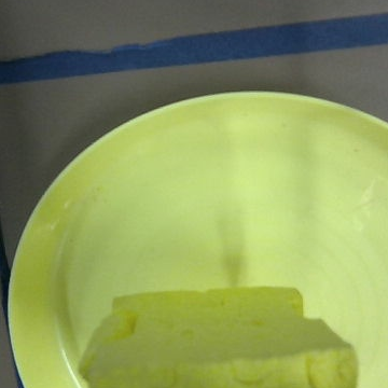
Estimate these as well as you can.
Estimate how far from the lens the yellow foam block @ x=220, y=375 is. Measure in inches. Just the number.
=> 4.3
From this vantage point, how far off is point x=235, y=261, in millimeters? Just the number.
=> 203
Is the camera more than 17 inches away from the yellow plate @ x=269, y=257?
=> no
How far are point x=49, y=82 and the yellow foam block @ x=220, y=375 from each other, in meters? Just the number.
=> 0.135
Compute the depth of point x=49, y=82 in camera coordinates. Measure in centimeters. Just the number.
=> 19.5
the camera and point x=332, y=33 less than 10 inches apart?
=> yes
